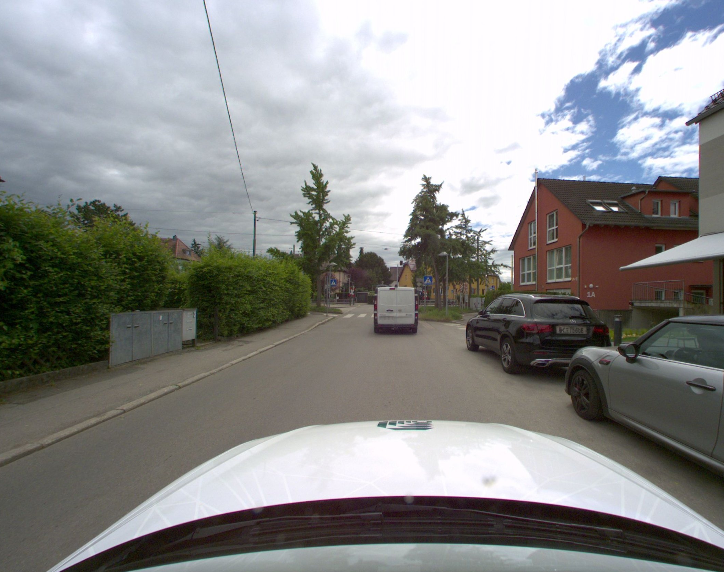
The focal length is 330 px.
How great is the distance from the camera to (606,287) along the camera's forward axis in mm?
18112

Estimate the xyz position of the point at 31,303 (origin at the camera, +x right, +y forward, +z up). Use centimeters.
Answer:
(-520, 597, -29)

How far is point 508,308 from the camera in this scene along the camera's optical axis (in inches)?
272

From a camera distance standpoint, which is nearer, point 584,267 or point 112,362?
point 112,362

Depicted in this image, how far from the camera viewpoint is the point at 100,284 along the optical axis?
6.99m

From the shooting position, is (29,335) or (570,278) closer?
(29,335)

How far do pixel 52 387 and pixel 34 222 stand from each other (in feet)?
8.49

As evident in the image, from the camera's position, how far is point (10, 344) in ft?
17.6

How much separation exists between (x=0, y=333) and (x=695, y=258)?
1286 cm

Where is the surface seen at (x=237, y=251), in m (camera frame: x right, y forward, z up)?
(-4.99, 14.38, 1.38)

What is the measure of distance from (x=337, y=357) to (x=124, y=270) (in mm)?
5105

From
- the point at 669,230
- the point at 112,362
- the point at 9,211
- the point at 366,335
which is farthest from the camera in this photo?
the point at 669,230

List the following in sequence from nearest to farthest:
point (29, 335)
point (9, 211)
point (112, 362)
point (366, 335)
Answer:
point (9, 211) → point (29, 335) → point (112, 362) → point (366, 335)

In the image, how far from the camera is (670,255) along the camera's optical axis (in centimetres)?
774

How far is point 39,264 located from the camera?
5.94m

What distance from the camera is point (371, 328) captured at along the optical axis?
1553 centimetres

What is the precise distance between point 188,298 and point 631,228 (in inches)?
910

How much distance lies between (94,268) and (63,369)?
6.17 feet

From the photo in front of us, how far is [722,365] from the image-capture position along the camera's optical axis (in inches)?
90.1

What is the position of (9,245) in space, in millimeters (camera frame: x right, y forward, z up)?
(-5055, 5509, 573)

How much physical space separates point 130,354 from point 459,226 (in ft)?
122

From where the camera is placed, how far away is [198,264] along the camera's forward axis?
11.7 m

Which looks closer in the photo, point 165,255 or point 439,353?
point 439,353
